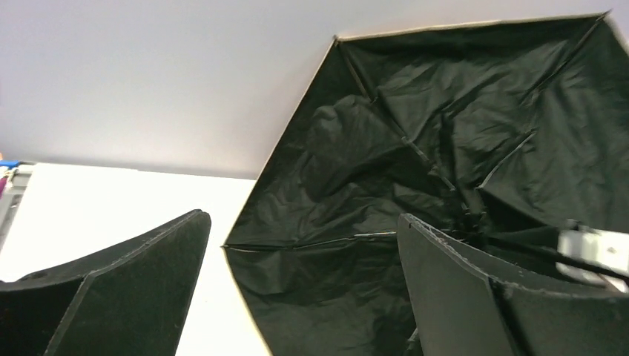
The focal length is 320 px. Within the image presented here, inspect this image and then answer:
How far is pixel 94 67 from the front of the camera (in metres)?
0.492

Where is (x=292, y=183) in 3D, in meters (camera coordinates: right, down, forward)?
(-0.040, 0.003, 0.637)

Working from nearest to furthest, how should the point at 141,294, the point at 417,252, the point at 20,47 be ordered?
the point at 141,294
the point at 417,252
the point at 20,47

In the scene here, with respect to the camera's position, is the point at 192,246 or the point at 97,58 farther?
the point at 97,58

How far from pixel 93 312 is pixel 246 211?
1.909 feet

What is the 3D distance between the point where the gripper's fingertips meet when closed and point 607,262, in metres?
0.287

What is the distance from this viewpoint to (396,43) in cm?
56.1

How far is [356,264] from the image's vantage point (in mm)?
593

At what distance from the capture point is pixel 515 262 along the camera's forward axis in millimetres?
390

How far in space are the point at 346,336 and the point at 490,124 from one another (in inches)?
17.95

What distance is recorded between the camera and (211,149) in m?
0.684

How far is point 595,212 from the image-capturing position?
513 millimetres

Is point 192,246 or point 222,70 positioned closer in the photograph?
point 192,246

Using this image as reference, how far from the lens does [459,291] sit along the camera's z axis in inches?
3.33

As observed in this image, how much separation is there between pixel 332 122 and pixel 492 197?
312 millimetres

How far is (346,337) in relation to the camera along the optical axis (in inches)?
22.57

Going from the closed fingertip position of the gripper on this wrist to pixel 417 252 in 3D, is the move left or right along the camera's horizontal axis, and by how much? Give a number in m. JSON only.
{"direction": "right", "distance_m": 0.044}

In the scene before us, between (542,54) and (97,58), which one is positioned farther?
(542,54)

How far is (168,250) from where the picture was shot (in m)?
0.108

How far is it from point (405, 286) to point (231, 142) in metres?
0.451

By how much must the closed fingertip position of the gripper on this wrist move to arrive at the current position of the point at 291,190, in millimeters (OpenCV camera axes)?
(-38, 1, 486)

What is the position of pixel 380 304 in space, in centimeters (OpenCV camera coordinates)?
(12.3, 22.3, 58.3)

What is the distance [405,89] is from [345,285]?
0.375m

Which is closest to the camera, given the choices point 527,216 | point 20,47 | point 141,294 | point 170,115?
point 141,294

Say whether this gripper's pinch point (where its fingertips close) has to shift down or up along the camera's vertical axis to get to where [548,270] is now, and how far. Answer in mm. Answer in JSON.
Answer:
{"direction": "down", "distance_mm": 76}

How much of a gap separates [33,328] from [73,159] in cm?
69.3

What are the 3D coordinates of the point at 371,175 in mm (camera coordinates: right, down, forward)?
(109, -12, 601)
